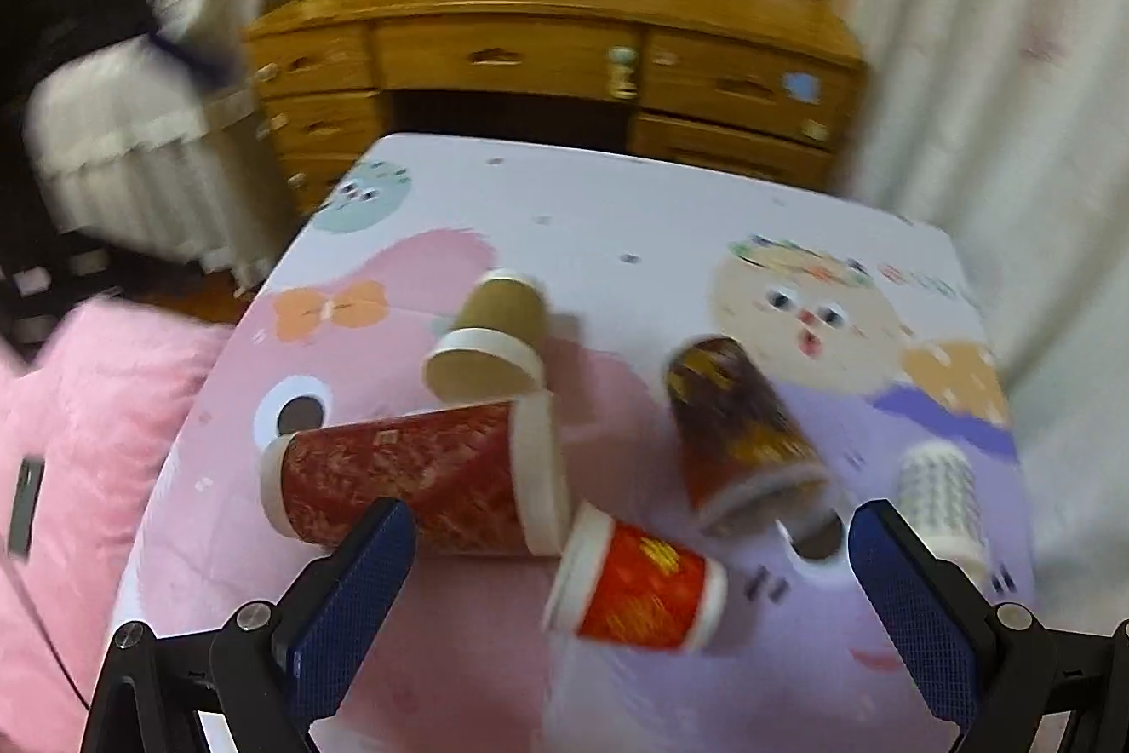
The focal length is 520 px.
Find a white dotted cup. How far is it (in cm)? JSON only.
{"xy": [942, 500], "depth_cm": 26.9}
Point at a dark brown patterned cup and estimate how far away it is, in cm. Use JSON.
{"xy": [738, 436], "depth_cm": 26.7}
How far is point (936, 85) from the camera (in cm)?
51.4
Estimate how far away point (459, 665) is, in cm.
24.8
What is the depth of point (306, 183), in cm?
108.0
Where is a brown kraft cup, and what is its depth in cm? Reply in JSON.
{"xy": [495, 334], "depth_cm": 30.9}
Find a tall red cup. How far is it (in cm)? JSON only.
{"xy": [415, 483], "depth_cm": 23.3}
